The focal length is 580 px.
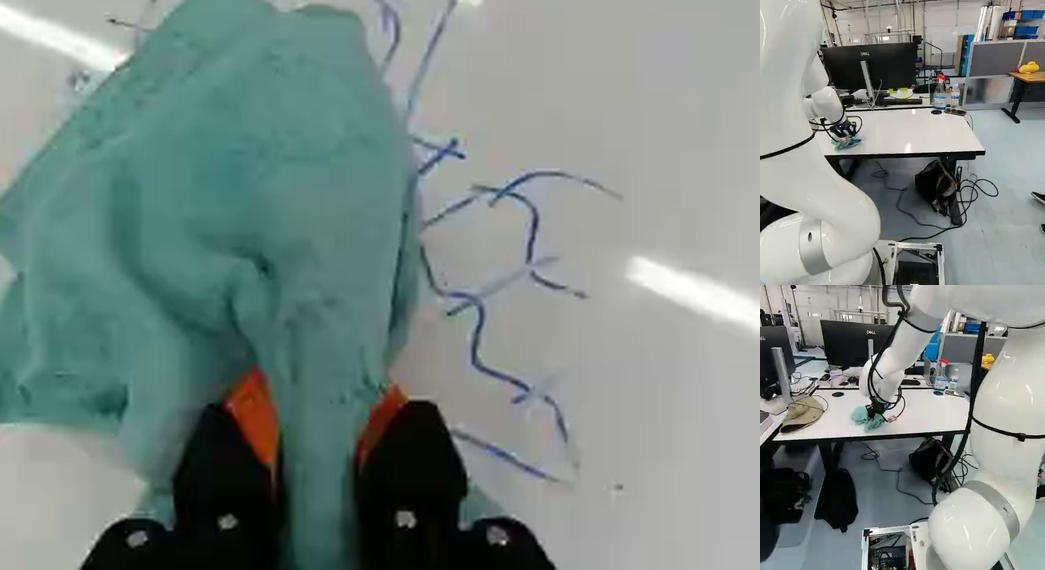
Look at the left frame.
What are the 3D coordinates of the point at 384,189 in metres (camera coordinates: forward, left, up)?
(0.147, -0.001, 0.024)

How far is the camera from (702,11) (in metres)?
0.26

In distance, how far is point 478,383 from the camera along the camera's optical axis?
21.4 cm

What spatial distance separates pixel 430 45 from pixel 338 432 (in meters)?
0.18

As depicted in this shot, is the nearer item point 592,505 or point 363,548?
point 363,548

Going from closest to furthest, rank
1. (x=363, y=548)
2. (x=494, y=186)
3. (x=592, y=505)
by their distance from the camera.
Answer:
(x=363, y=548) → (x=592, y=505) → (x=494, y=186)

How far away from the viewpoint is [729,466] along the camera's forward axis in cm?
21.7

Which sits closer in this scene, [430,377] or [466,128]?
[430,377]

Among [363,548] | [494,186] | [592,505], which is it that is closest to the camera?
[363,548]

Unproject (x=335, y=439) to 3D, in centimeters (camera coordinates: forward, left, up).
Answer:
(12.4, 1.0, -3.3)

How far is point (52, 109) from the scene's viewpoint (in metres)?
0.22

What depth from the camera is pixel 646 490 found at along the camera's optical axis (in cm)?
21.2

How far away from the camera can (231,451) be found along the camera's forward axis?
4.70 inches

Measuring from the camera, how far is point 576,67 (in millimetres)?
246

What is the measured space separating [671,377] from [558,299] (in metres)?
0.05

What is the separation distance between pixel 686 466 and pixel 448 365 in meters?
0.09

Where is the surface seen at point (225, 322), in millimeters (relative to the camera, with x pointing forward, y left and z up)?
(153, 42, -10)

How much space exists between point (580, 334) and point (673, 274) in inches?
1.69

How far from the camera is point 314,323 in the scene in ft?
0.43

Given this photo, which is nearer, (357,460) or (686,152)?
(357,460)

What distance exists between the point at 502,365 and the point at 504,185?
0.07 meters

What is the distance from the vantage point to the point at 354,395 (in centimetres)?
12.9

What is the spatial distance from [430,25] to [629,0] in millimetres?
84
